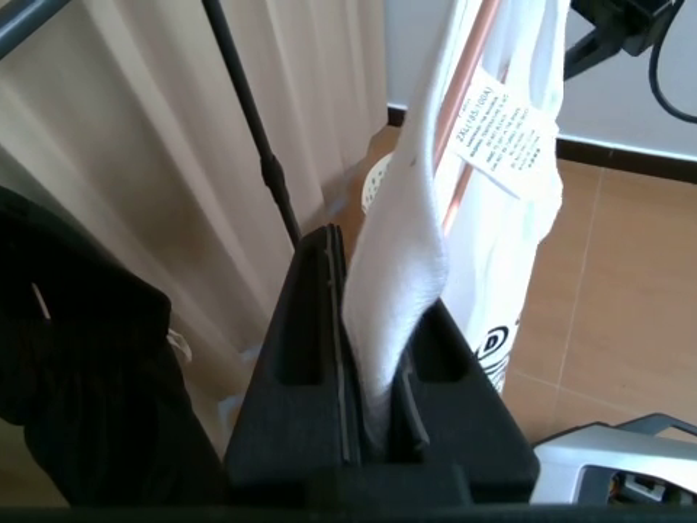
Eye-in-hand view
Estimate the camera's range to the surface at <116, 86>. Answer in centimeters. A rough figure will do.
Relative to the camera, the surface at <116, 86> sits at a depth of 67 centimeters.

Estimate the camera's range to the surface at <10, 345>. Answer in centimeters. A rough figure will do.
Relative to the camera, the surface at <10, 345> sits at a depth of 30 centimeters.

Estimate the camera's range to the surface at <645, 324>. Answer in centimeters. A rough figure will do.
Relative to the camera, the surface at <645, 324> sits at a depth of 132 centimeters.

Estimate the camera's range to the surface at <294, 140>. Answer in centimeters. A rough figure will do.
Relative to the camera, the surface at <294, 140> sits at a depth of 116 centimeters.

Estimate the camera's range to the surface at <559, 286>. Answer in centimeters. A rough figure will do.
Relative to the camera, the surface at <559, 286> sits at a depth of 142 centimeters.

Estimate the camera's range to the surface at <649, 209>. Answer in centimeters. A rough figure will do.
Relative to the camera, the surface at <649, 209> sits at a depth of 150 centimeters.

